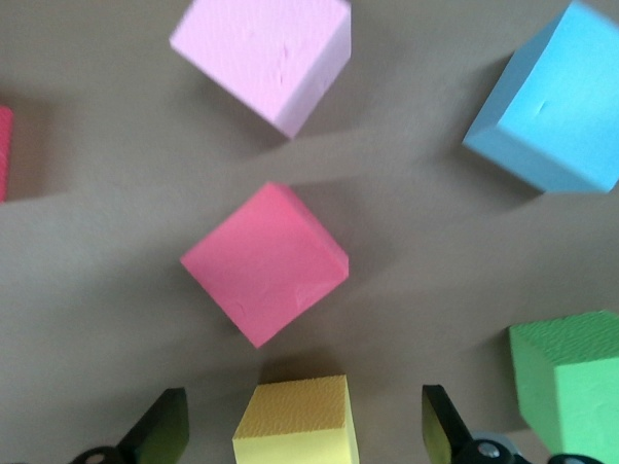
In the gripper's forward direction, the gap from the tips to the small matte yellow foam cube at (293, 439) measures 3.7 cm.
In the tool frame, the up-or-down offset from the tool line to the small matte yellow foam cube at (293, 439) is 4.4 cm down.
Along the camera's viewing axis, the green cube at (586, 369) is 19.2 cm out.
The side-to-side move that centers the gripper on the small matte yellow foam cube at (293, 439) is 0.9 cm to the left.
